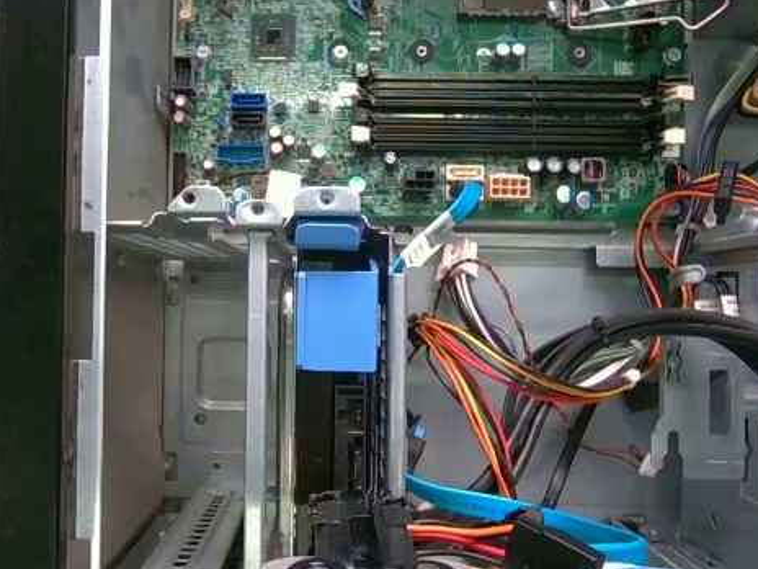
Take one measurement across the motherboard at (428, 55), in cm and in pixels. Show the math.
Physical span ≈ 24.7 cm
Edges: (173, 55), (685, 55)
Span in the image = 685 - 173 = 512 px
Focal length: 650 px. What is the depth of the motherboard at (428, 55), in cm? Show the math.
Depth = focal length * physical span / span in the image = 650 * 24.7 / 512 = 31.4 cm
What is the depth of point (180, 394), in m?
0.33
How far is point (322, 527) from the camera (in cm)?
14.9
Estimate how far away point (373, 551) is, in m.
0.13
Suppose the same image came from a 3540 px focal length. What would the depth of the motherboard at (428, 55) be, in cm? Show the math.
Depth = focal length * physical span / span in the image = 3540 * 24.7 / 512 = 170.8 cm
